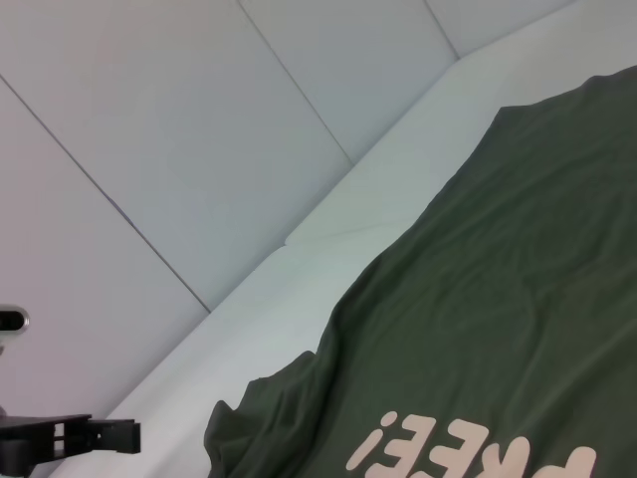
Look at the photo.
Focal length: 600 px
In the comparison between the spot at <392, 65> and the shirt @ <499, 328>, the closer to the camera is the shirt @ <499, 328>.
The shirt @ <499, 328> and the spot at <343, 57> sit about 77.5 cm from each other.
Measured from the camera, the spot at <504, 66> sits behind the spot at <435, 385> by 57.0 cm.
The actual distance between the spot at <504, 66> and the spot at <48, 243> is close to 74.2 cm.
